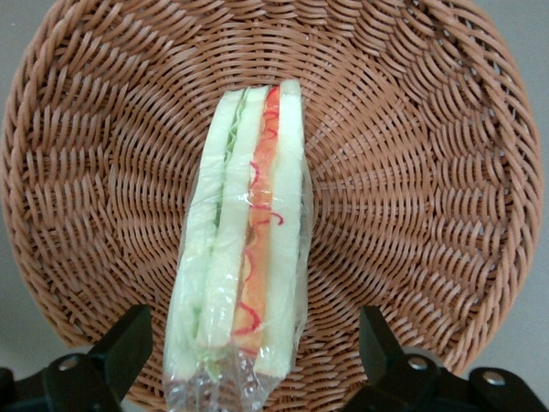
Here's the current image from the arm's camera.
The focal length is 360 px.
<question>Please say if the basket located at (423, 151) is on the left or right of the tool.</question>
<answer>right</answer>
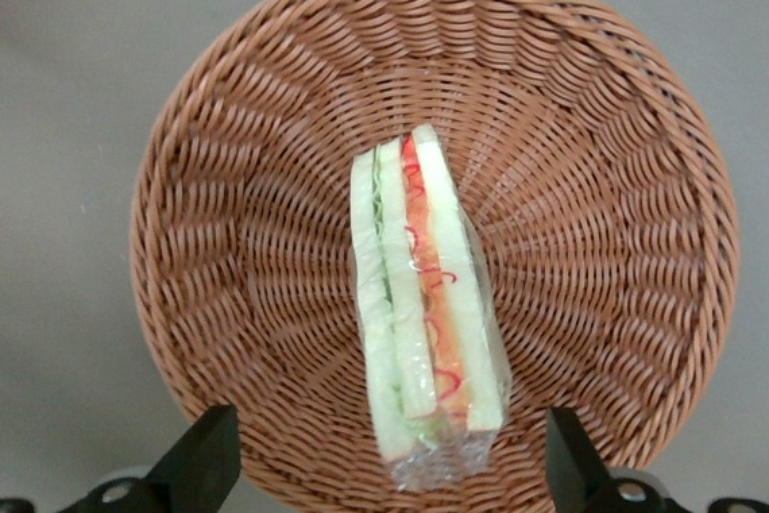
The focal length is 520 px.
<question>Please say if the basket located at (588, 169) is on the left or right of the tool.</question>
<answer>right</answer>
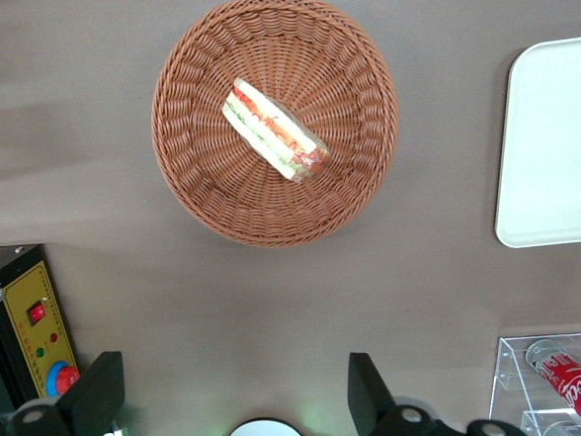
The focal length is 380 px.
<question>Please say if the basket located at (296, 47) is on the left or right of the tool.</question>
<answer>right</answer>
